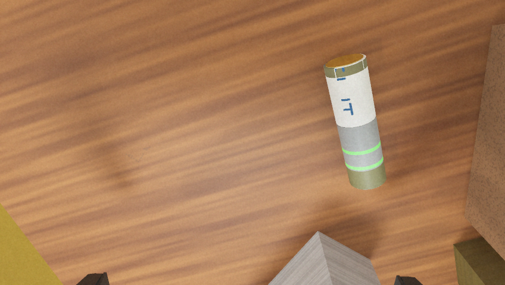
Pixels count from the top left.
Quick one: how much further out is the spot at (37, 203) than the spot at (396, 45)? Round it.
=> 0.03 m
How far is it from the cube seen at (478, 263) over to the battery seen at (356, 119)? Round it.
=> 0.09 m
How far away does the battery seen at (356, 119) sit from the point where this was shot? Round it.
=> 0.12 m
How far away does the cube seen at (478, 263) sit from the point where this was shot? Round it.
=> 0.14 m
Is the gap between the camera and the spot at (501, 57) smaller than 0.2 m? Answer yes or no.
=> Yes
